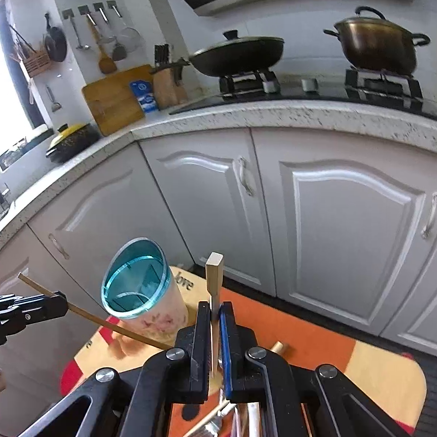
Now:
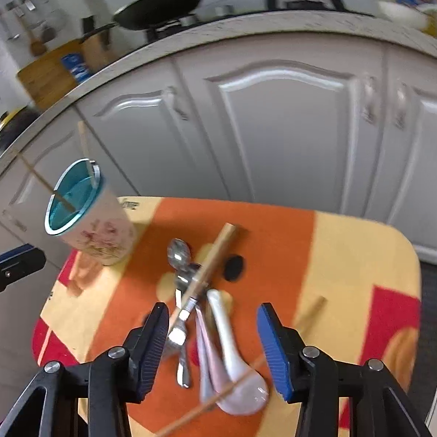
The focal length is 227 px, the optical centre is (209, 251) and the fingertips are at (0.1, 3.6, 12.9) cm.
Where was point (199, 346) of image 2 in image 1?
out of view
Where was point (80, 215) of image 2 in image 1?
[145, 309]
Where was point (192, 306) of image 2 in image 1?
[231, 408]
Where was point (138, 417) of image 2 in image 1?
out of view
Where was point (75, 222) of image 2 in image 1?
[138, 313]
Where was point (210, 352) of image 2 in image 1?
out of view
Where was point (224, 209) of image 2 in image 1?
[273, 317]
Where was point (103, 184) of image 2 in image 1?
[169, 279]
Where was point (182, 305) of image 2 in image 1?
[222, 405]
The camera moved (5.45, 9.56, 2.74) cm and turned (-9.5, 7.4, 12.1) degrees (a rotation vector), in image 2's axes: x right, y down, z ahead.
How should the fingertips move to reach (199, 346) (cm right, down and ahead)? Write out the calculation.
Same point in image 1: out of view, so can't triangulate
Depth ≈ 22.9 cm
Right of the camera ≈ -1.0 cm
Down from the camera ≈ 10.2 cm
From the fingertips = (right, down, depth) − fingertips = (-1.0, 10.2, 22.9) − (0.1, 3.6, 12.9) = (-1.1, 6.6, 10.0) cm
Between the fingers? no
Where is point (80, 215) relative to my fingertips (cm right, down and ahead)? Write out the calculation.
Same point in image 1: (145, 309)
Lens distortion: too large to triangulate
Depth ≈ 25.4 cm
Right of the camera ≈ -16.4 cm
Down from the camera ≈ -4.6 cm
From the fingertips = (right, down, depth) − fingertips = (-16.4, -4.6, 25.4) − (0.1, 3.6, 12.9) = (-16.5, -8.2, 12.5) cm
Between the fingers? no
